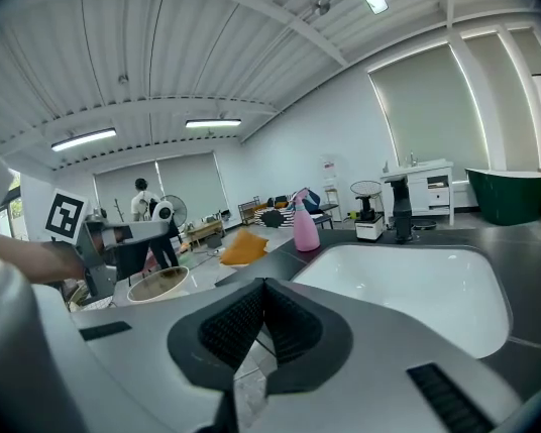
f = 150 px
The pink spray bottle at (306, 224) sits 0.5 m from the camera.
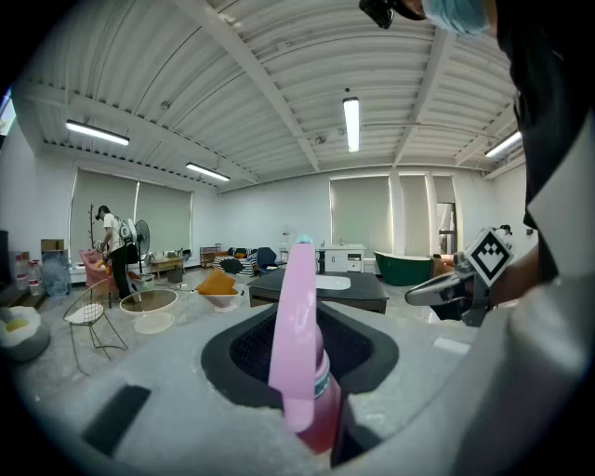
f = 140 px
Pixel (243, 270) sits 3.6 m from the camera.
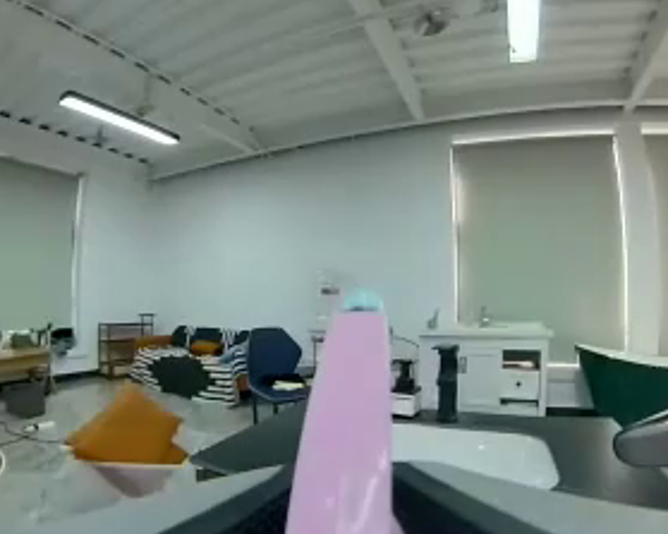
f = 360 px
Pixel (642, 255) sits 2.6 m from the camera.
